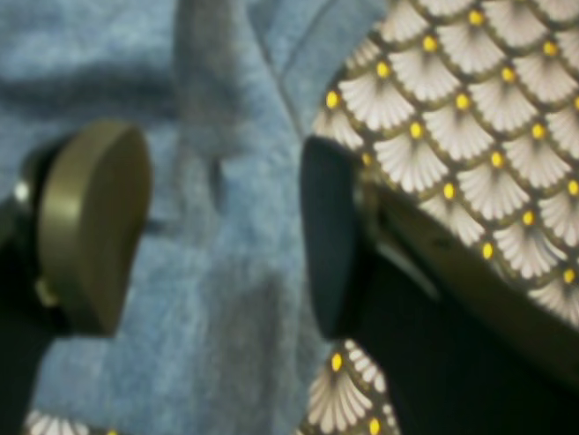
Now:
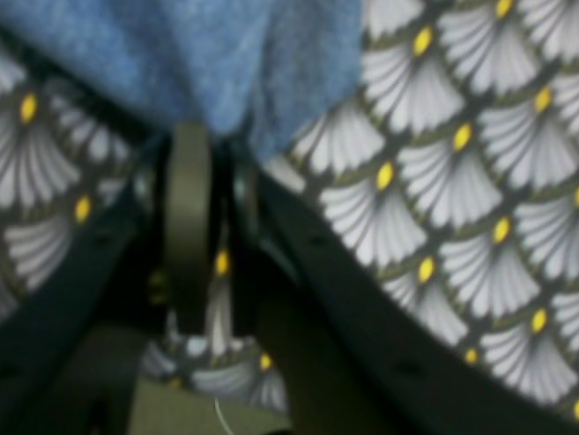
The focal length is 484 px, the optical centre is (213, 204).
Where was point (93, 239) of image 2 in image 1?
on the gripper
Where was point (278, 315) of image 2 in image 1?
on the gripper
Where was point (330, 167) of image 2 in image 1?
out of view
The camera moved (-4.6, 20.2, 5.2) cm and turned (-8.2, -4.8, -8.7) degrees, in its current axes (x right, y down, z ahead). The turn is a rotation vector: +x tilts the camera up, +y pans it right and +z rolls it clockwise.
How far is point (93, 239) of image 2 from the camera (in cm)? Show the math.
In image 1: it moves with the camera, so can't triangulate
Depth by eye ~ 8.5 cm
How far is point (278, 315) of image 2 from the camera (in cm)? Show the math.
In image 1: it moves with the camera, so can't triangulate
Depth by eye ~ 8.6 cm
